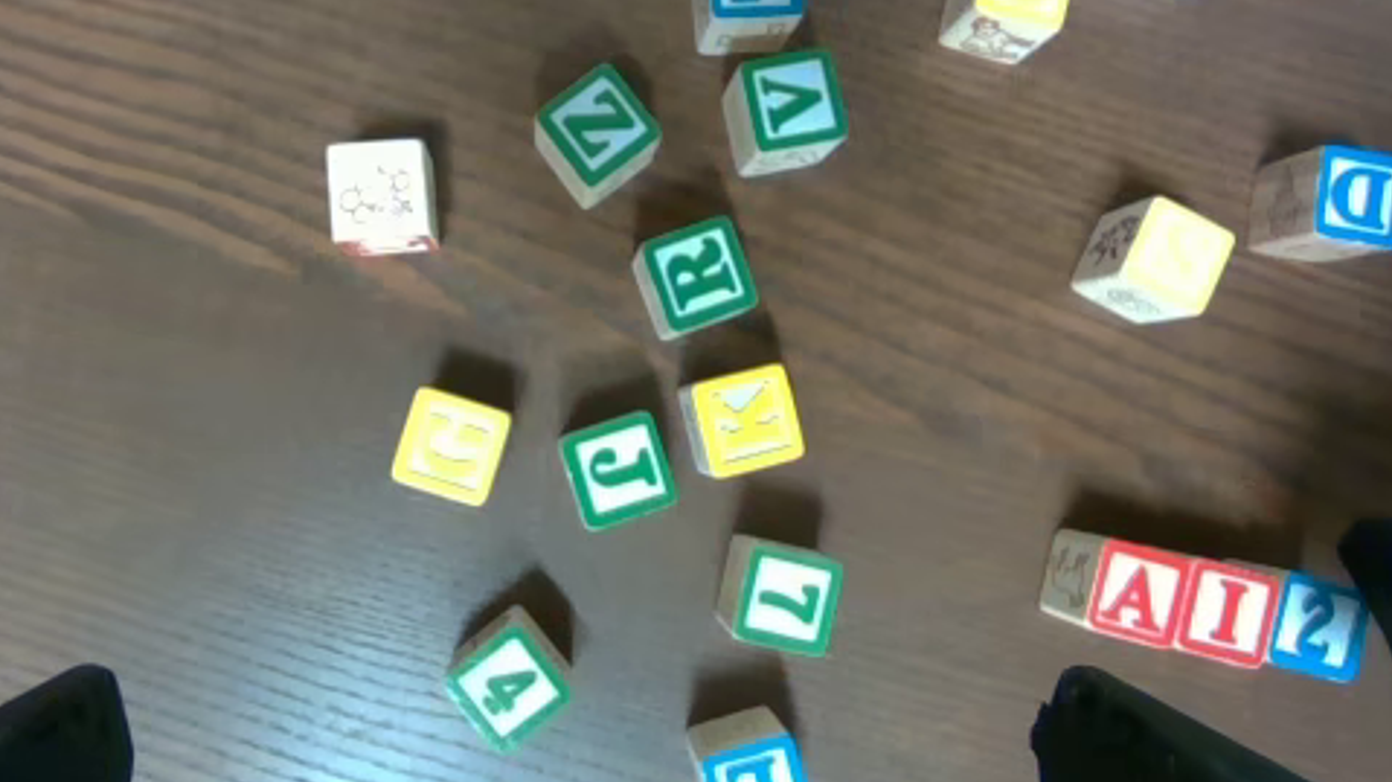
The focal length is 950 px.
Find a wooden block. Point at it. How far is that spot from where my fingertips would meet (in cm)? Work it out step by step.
Where the fingertips would meet: at (566, 725), depth ≈ 9.5 cm
Wooden block: at (507, 675), depth ≈ 28.7 cm
Ahead = object depth - fingertip depth = 28.7 - 9.5 = 19.2 cm
Right of the fingertips ≈ -2.0 cm
Down from the fingertips ≈ 5.3 cm
Total distance = √(ahead² + right² + down²) = √(19.2² + (-2.0)² + 5.3²) = 20.0 cm
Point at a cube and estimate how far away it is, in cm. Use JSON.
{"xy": [748, 757], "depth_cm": 28.9}
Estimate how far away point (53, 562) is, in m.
0.313
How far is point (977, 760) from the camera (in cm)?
32.2
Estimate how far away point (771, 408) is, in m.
0.292
